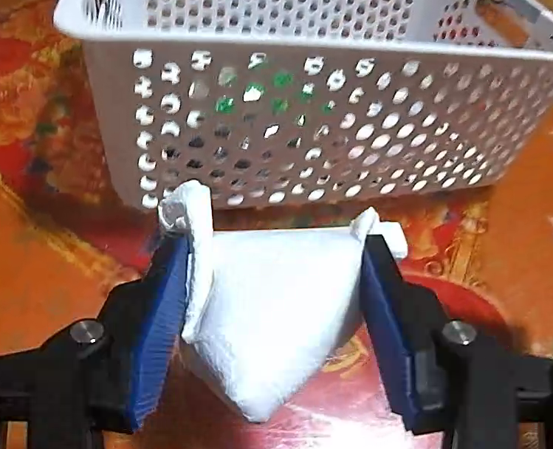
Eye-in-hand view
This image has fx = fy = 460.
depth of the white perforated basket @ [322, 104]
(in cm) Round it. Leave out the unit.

19

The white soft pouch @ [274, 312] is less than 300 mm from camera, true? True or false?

True

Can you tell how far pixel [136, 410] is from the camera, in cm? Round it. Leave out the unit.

7

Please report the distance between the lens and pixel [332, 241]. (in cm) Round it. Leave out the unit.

12

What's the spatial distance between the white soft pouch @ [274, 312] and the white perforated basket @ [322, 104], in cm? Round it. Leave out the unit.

11

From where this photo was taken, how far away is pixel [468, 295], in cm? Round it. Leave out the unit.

25

